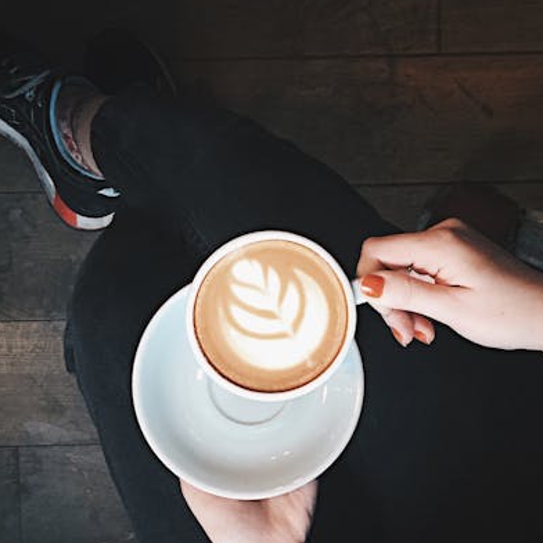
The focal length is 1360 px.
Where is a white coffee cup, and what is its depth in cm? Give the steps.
Position in the image: (263, 309)
Edge pixels: (229, 417), (305, 237)
Span in pixels = √((305 - 229)² + (417 - 237)²) = 195 px
Physical span ≈ 11.9 cm
Distance = focal length × physical span / span in pixels = 1360 × 11.9 / 195 = 83.0 cm
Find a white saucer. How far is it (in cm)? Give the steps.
Position in the image: (223, 438)
Edge pixels: (132, 383), (340, 452)
Span in pixels = √((340 - 132)² + (452 - 383)²) = 219 px
Physical span ≈ 13.9 cm
Distance = focal length × physical span / span in pixels = 1360 × 13.9 / 219 = 86.3 cm
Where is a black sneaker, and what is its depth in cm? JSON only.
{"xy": [27, 118], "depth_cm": 120.4}
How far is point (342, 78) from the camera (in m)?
1.306
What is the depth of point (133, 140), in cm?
105.7
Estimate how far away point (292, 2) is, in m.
1.296
